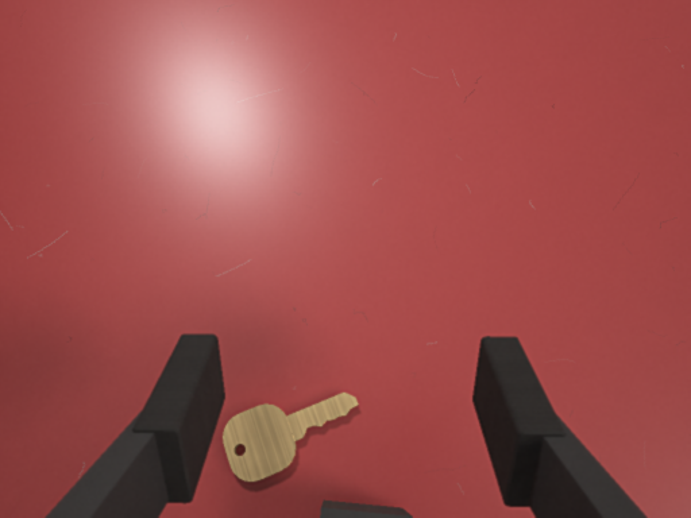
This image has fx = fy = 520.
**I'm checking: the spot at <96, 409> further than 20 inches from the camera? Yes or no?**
No

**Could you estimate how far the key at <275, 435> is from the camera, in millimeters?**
Approximately 177 millimeters.

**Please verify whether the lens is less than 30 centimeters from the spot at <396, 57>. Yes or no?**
Yes

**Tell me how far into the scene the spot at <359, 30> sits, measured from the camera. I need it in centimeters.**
Estimated at 24.5 centimeters.

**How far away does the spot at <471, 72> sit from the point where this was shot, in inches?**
9.3 inches or so.

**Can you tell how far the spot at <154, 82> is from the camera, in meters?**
About 0.233 meters from the camera.

